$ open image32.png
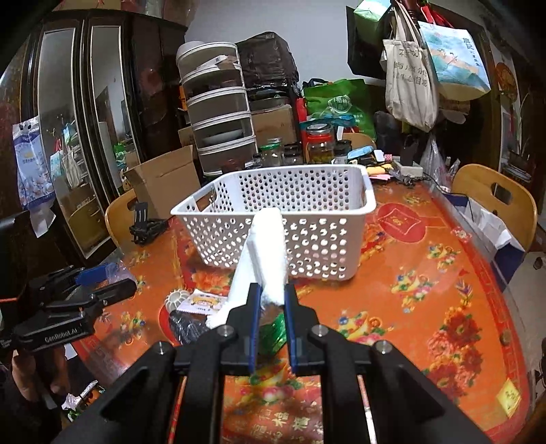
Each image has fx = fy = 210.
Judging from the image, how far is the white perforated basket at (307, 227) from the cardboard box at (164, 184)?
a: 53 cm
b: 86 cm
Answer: a
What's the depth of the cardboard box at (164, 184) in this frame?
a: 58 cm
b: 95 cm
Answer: a
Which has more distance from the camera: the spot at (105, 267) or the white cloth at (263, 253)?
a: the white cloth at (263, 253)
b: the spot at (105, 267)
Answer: b
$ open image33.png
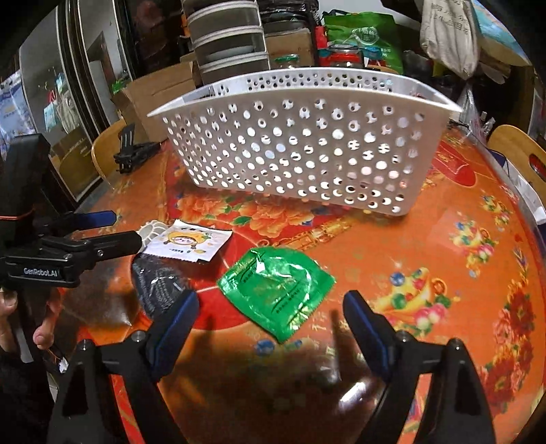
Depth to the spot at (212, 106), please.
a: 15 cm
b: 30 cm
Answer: a
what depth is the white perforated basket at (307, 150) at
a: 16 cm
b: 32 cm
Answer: a
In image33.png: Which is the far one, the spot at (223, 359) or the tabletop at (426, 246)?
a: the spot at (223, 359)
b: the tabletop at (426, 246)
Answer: b
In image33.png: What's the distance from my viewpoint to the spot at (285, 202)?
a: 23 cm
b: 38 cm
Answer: a
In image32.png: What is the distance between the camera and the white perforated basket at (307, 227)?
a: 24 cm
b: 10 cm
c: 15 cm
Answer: a
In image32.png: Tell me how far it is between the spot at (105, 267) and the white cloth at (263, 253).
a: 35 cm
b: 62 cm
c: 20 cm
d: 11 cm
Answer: c
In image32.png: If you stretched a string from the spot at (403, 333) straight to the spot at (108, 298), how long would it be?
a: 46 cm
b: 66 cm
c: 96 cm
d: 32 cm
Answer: d
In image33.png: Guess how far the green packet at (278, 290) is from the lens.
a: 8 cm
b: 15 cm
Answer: b
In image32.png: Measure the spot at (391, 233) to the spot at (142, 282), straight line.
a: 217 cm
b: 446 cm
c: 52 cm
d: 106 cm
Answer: c
